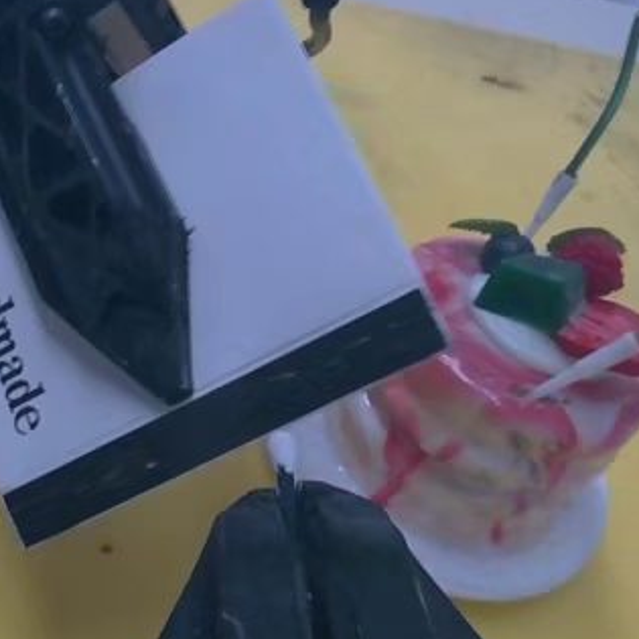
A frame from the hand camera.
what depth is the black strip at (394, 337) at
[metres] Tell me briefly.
The black strip at (394, 337) appears at a camera distance of 0.116 m.
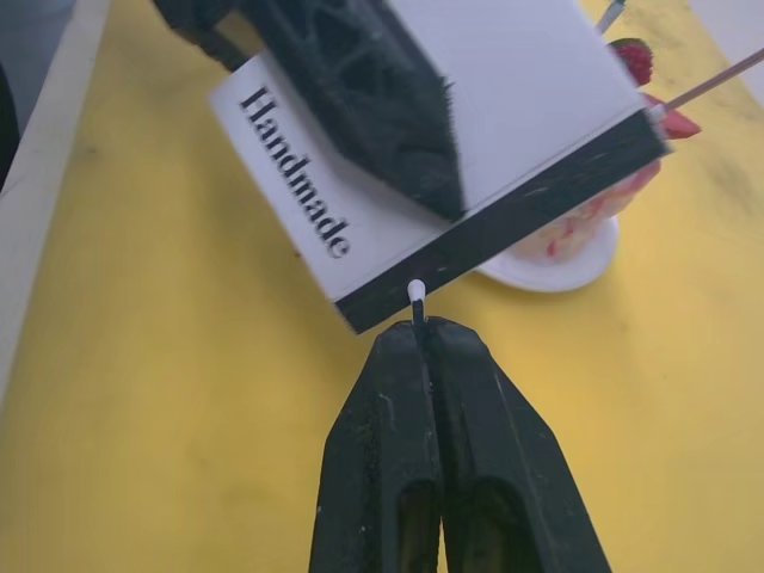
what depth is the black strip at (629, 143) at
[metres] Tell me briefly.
The black strip at (629, 143) appears at a camera distance of 0.091 m.
